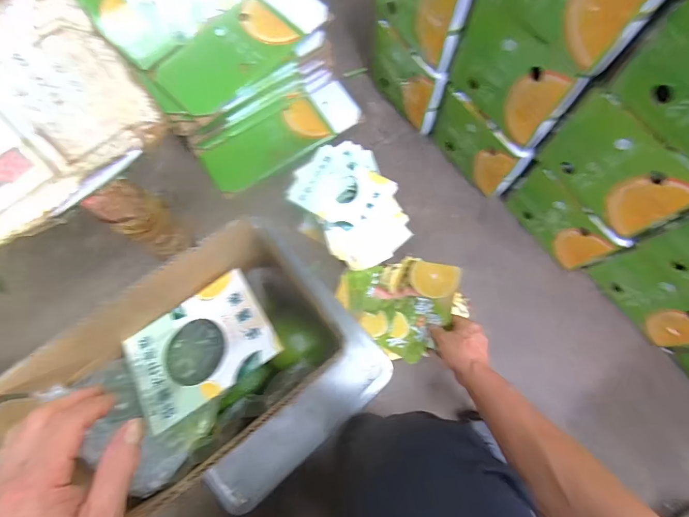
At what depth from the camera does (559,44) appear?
0.409 m

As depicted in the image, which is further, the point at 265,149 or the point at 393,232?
the point at 265,149

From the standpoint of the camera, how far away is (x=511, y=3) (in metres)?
0.427

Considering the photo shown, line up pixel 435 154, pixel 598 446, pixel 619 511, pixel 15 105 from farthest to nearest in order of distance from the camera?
pixel 435 154
pixel 598 446
pixel 15 105
pixel 619 511

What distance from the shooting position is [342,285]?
670mm

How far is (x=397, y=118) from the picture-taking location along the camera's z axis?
0.772 meters

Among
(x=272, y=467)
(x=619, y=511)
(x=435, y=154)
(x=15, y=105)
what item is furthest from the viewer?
(x=435, y=154)

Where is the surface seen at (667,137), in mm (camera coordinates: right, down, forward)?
(340, -127, 391)

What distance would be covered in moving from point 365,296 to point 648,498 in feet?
1.754

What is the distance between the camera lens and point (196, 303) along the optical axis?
0.400m

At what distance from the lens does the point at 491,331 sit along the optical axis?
67.6 cm

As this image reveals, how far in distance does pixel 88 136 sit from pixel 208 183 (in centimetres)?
32.6

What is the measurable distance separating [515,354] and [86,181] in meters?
0.689

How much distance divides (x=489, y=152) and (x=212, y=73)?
508 mm

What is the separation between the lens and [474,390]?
0.469m

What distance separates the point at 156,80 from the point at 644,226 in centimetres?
79.4

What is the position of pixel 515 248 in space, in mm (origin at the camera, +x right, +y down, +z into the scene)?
(319, -18, 690)

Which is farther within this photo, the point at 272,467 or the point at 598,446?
the point at 598,446

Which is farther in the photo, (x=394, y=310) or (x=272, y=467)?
(x=394, y=310)

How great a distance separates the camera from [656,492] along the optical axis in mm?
577

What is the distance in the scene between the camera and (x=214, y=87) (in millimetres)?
668

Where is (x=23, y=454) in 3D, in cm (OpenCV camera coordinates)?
(-20.3, 12.4, 23.5)

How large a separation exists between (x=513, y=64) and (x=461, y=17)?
99 mm
